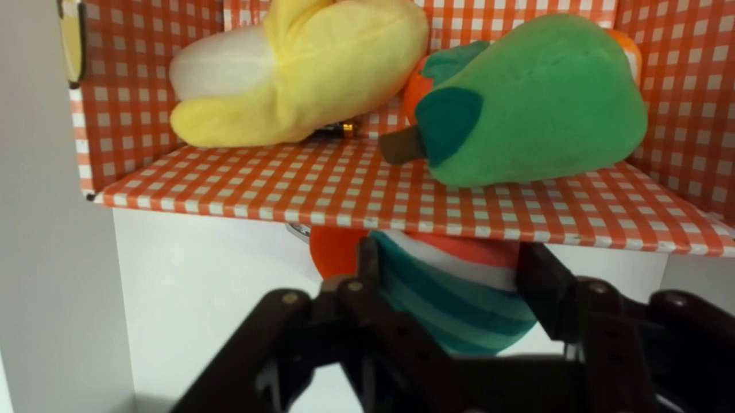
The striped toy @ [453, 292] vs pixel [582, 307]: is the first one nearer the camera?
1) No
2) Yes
1
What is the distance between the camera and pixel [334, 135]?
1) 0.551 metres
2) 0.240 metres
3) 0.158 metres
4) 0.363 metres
2
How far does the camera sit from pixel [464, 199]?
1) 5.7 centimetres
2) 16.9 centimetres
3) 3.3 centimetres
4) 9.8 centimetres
2
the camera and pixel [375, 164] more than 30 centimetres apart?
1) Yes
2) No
2
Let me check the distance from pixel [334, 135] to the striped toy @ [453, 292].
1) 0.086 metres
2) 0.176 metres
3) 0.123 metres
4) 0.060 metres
3
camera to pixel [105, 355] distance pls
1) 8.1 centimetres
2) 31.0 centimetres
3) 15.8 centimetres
2
